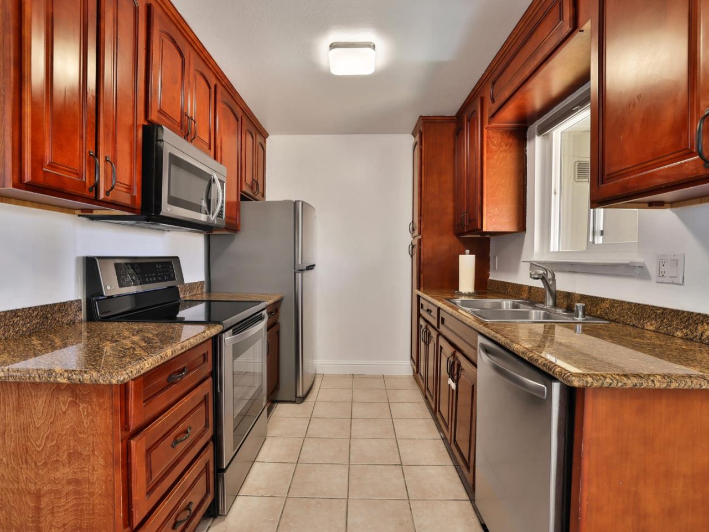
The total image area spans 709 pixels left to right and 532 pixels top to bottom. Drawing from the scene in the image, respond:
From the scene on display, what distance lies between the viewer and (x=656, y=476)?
0.94 meters

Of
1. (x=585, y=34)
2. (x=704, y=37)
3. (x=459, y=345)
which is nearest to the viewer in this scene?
(x=704, y=37)

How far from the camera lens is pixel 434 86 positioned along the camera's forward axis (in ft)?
8.66

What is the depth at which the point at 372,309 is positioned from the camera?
12.3 ft

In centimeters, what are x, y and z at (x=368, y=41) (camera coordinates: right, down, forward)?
(8, -125, 210)

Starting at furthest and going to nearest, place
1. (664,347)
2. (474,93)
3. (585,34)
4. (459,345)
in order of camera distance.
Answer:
(474,93) > (459,345) > (585,34) > (664,347)

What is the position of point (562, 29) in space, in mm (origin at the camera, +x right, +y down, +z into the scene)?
(847, -967, 1542)

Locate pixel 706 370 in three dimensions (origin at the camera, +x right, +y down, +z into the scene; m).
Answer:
(0.86, 0.25, 0.92)

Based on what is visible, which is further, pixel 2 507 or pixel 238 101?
pixel 238 101

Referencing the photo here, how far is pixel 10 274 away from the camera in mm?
1316

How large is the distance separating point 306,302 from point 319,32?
6.10 ft

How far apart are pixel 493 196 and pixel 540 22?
111cm

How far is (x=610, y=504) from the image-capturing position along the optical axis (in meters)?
0.94

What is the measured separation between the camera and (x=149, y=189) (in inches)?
65.1

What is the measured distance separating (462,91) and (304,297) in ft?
6.36

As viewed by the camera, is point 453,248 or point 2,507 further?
point 453,248

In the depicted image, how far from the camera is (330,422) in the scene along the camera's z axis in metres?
2.62

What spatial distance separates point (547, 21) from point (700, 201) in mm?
1004

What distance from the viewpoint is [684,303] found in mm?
1315

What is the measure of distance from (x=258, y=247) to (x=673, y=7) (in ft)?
8.35

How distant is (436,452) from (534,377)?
137cm

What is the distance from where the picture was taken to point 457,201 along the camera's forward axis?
3.17 meters
